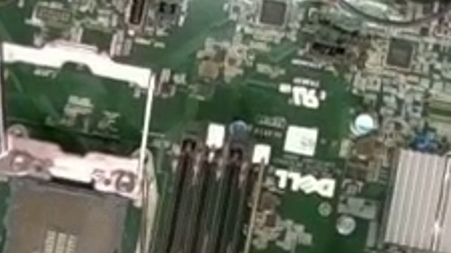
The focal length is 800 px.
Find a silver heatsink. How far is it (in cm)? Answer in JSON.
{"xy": [441, 195], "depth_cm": 33.9}
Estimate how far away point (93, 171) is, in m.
0.340
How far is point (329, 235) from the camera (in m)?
0.348
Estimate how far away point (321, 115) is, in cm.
34.9
